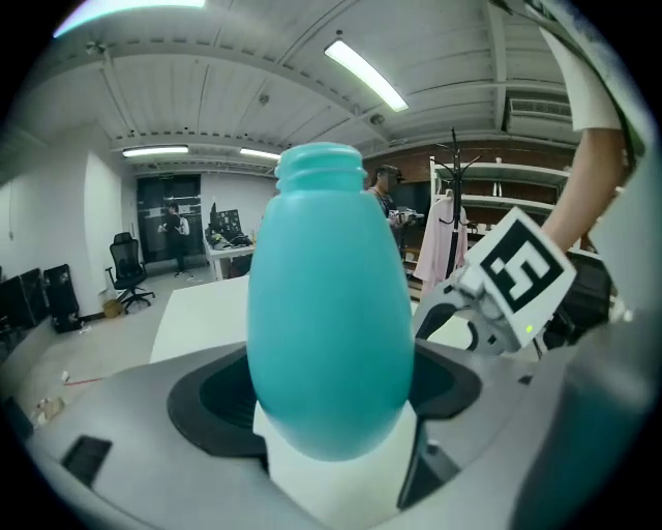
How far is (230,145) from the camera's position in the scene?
2547 millimetres

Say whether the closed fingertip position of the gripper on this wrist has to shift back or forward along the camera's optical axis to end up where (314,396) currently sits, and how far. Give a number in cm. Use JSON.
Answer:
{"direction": "back", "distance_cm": 5.5}

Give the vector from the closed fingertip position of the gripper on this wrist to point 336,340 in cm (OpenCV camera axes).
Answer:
(-0.6, -2.5, -5.4)

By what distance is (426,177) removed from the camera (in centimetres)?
239.6

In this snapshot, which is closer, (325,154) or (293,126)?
(325,154)

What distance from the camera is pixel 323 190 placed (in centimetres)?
6.3

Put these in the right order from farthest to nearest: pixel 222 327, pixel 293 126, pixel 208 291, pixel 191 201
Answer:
pixel 191 201, pixel 293 126, pixel 208 291, pixel 222 327

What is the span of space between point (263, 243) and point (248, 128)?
3966 mm

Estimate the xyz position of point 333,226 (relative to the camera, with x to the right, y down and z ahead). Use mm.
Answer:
(1, -16, 61)

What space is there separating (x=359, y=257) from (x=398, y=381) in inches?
2.58

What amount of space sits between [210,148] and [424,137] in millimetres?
4705

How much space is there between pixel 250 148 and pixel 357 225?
402.7 cm

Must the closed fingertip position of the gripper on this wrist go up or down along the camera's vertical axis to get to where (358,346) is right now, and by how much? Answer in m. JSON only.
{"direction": "up", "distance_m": 0.022}

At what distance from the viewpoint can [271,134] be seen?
8.780ft

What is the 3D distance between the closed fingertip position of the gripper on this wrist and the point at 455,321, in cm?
38.5

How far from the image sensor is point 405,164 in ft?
8.647

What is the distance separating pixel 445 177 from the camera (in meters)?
1.957

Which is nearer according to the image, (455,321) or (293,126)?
(455,321)

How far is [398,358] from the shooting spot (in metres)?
0.064

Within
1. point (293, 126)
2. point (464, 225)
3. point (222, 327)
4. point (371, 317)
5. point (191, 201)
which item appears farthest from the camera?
point (191, 201)

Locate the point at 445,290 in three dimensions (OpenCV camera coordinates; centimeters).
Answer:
(14.0, 3.0, 16.4)

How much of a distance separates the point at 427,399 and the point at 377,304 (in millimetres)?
68

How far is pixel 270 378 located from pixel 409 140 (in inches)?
147.02

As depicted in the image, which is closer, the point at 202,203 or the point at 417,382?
the point at 417,382

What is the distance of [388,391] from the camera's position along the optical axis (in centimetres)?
6.1

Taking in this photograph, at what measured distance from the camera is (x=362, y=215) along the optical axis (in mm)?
65

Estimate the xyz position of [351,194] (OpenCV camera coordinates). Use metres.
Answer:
(0.009, -0.032, 0.066)
